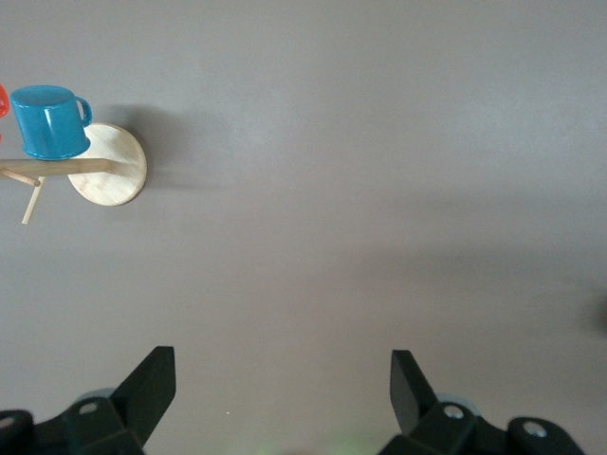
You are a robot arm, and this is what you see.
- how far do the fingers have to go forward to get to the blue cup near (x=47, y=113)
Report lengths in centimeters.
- approx. 27.8 cm
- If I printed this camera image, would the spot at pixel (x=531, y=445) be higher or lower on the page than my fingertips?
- lower
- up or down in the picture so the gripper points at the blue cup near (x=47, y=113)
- up
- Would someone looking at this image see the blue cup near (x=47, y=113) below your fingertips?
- no
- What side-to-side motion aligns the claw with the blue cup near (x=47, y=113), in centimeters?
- left: 29.3 cm
